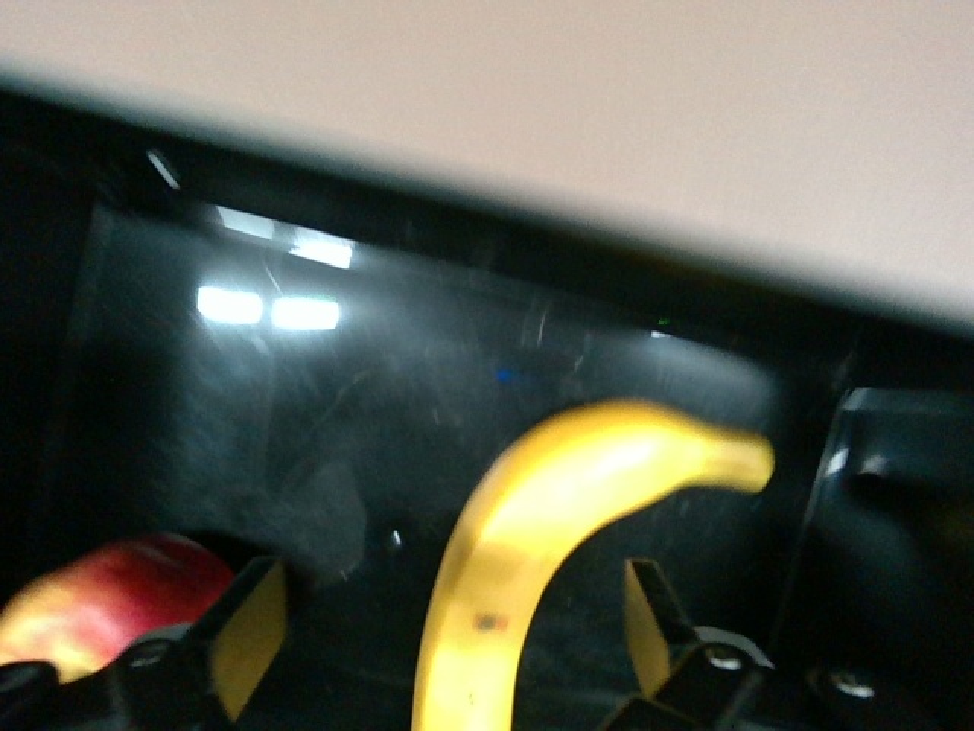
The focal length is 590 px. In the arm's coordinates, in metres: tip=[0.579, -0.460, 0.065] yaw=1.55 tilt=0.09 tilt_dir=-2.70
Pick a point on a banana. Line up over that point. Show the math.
Banana: pixel (533, 533)
Spot straight below the gripper: (463, 562)
Gap right in the picture ≈ 0.023 m
Gap up in the picture ≈ 0.009 m
Picture right, in the arm's axes = (cos(yaw), sin(yaw)) = (cos(1.55), sin(1.55)) = (0.021, 1.000)
Picture up, in the arm's axes = (-sin(yaw), cos(yaw)) = (-1.000, 0.021)
Move = gap right × picture right + gap up × picture up = 0.023 × (0.021, 1.000) + 0.009 × (-1.000, 0.021) = (-0.009, 0.023) m
New position = tip + move = (0.579, -0.460) + (-0.009, 0.023) = (0.570, -0.437) m
Length of the move = √((-0.009)² + 0.023²) = 0.025 m
Lined up before the move (within 0.02 m)? 0.025 ≥ 0.02, so no
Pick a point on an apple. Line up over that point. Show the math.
Apple: pixel (105, 602)
Spot straight below the gripper: (463, 562)
Gap right in the picture ≈ -0.109 m
Gap up in the picture ≈ -0.006 m
Picture right, in the arm's axes = (cos(yaw), sin(yaw)) = (cos(1.55), sin(1.55)) = (0.021, 1.000)
Picture up, in the arm's axes = (-sin(yaw), cos(yaw)) = (-1.000, 0.021)
Move = gap right × picture right + gap up × picture up = -0.109 × (0.021, 1.000) + (-0.006) × (-1.000, 0.021) = (0.004, -0.109) m
New position = tip + move = (0.579, -0.460) + (0.004, -0.109) = (0.583, -0.569) m
Length of the move = √(0.004² + (-0.109)²) = 0.109 m
Lined up before the move (within 0.02 m)? 0.109 ≥ 0.02, so no
